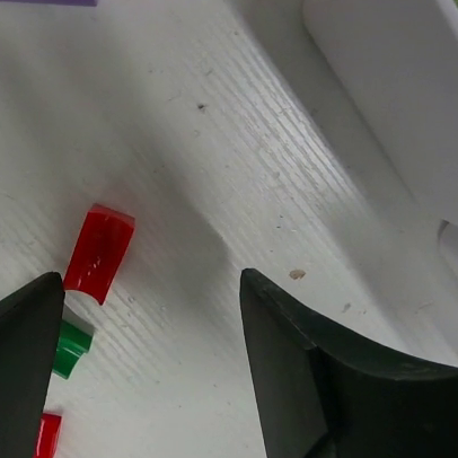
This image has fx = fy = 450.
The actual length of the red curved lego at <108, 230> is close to 3 cm.
